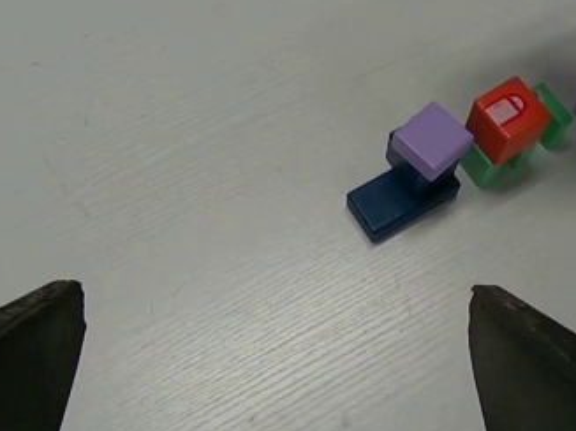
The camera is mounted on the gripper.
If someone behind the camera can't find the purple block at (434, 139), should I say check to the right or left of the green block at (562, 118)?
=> left
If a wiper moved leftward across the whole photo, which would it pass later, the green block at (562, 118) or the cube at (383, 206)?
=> the cube
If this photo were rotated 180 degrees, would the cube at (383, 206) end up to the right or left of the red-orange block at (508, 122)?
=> right
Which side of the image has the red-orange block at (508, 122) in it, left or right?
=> right
